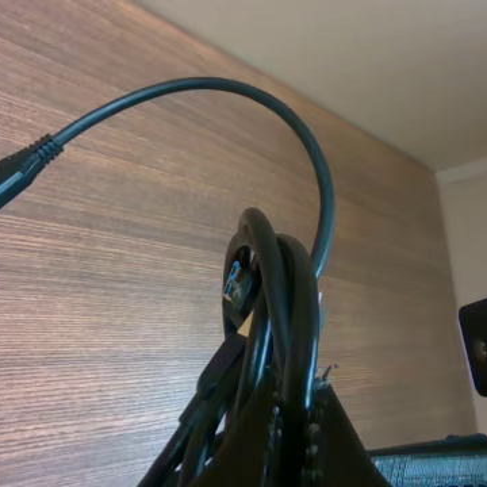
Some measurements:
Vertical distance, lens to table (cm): 33.1
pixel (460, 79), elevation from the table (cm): 16.6
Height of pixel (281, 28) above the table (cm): 6.6
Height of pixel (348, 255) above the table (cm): 0.0
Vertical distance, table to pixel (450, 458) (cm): 26.1
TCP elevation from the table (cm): 26.1
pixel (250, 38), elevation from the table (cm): 3.3
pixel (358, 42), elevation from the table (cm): 11.1
